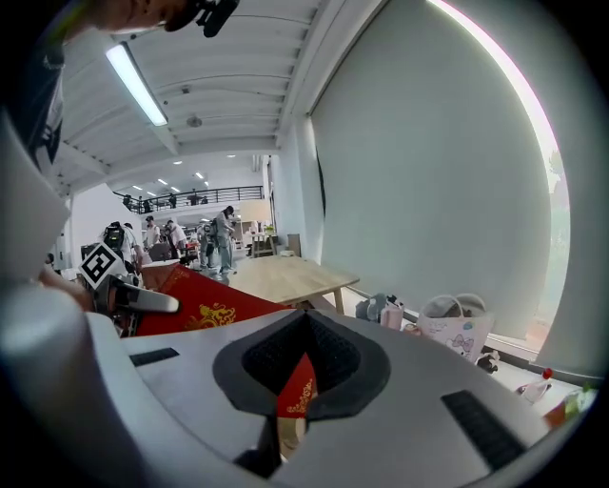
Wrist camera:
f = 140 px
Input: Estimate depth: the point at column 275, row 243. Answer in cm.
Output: Around 303.6 centimeters
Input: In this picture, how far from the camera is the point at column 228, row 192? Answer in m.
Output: Around 3.976 meters
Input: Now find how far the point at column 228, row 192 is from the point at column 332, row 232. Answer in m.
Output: Around 3.862 meters
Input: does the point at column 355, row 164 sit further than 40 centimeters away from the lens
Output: Yes
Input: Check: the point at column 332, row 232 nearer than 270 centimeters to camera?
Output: Yes
